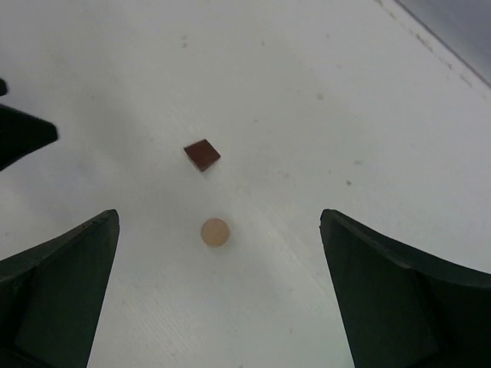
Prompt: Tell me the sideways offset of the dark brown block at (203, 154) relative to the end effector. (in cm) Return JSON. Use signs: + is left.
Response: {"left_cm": 2.2}

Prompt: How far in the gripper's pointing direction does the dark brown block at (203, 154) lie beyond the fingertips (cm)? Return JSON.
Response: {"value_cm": 17.2}

